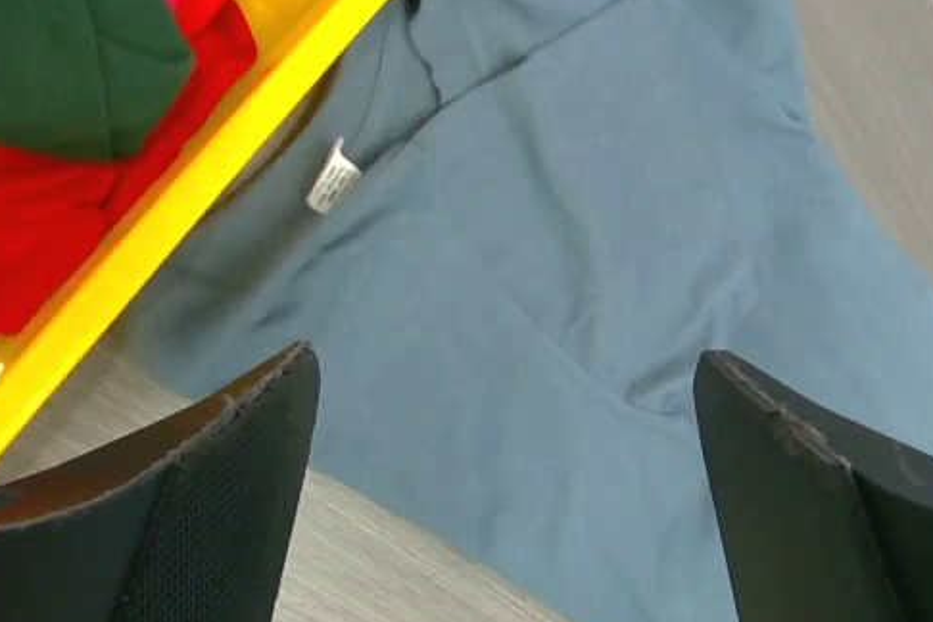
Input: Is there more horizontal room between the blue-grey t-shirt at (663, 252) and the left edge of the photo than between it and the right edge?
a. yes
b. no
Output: a
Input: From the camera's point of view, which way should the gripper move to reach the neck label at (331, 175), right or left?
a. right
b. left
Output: b
